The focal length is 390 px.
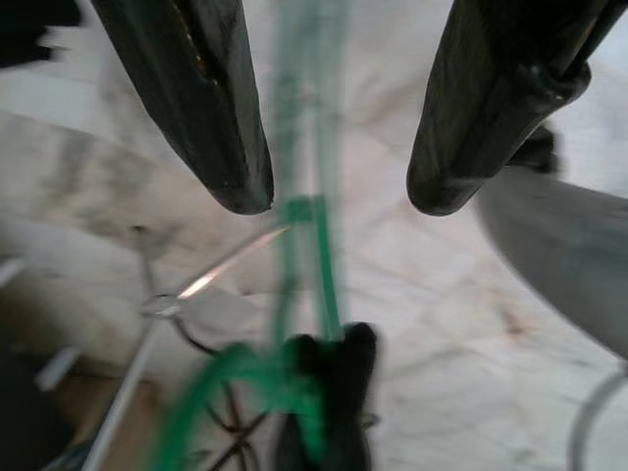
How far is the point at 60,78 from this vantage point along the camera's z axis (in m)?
0.83

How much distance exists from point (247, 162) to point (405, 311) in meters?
1.01

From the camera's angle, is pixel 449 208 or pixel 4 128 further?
pixel 4 128

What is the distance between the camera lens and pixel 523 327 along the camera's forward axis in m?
1.00

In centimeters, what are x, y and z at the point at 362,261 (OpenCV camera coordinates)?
(11.1, 5.3, 95.5)

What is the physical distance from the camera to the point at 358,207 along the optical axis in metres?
0.88

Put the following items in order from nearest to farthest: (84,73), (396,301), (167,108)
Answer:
(167,108) → (84,73) → (396,301)

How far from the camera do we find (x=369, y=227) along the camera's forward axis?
0.90 metres

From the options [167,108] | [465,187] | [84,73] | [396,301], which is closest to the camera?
[167,108]

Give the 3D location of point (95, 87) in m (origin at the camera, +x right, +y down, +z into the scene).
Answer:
(-0.473, -0.323, 0.825)

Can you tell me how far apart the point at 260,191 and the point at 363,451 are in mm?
132

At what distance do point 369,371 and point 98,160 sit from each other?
0.93 meters

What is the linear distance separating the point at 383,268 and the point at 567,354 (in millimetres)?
561

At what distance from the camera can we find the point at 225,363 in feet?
0.43

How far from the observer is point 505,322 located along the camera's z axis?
1.00m

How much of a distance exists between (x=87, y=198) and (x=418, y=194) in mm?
1051

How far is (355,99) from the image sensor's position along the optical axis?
0.76 m

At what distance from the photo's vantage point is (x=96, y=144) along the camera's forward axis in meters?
0.88

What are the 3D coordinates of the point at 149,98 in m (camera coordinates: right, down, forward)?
(-0.026, -0.022, 0.061)

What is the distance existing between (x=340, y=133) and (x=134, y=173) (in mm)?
487

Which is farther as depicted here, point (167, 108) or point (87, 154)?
point (87, 154)

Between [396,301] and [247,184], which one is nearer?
[247,184]

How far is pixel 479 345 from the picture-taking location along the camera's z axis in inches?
41.90
